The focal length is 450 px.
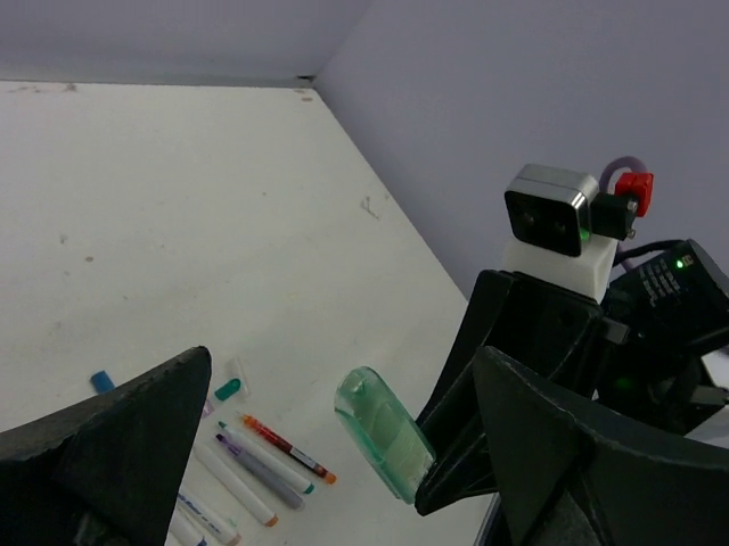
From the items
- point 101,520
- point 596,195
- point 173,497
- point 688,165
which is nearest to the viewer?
point 101,520

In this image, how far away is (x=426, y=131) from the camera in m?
0.81

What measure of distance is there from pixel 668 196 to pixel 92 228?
746mm

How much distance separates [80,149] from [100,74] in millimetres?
136

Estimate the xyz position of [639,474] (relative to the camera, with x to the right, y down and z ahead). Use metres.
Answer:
(0.037, 0.028, 0.061)

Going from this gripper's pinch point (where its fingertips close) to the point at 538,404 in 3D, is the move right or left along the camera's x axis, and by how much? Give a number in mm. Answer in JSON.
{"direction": "right", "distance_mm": 44}

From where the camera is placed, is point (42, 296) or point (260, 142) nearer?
point (42, 296)

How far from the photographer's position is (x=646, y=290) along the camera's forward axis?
271 mm

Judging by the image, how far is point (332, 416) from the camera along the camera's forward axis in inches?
19.37

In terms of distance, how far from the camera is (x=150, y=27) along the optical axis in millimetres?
532

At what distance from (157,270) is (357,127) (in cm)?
55.7

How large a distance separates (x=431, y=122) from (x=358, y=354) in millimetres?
461

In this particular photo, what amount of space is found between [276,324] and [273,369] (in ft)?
0.18

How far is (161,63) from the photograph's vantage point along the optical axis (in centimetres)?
58.8

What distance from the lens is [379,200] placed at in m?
0.79

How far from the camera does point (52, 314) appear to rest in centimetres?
36.0

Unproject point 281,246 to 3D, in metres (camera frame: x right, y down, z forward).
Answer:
(-0.116, -0.039, 0.573)

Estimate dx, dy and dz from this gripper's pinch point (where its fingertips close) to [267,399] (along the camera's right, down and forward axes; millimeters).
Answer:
(-98, 101, 301)

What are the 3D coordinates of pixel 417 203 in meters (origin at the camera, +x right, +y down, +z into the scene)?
(0.089, -0.142, 0.861)

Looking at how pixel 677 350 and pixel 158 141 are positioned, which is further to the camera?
pixel 158 141

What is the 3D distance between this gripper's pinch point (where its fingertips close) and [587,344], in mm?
134

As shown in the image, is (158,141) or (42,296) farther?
(158,141)

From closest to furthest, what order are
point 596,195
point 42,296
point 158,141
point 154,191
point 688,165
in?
point 596,195 < point 42,296 < point 154,191 < point 158,141 < point 688,165

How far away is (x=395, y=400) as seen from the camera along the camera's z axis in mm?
174

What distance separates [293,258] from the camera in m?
0.57

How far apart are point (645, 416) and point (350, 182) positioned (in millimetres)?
567

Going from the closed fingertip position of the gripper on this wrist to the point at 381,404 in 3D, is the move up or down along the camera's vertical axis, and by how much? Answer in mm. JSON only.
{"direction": "down", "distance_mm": 23}
